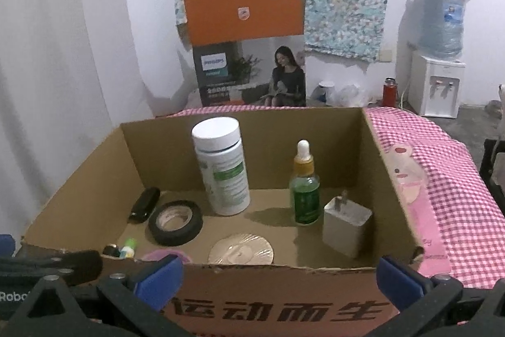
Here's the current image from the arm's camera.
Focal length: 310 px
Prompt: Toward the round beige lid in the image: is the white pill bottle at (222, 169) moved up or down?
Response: down

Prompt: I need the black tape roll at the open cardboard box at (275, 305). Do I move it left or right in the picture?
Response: right

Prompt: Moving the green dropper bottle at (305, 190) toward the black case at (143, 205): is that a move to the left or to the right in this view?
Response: left

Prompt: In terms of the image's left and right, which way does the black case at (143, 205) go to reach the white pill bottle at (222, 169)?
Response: right

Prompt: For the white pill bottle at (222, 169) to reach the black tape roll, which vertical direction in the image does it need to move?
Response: down

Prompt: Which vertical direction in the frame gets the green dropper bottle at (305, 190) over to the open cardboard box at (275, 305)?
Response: down

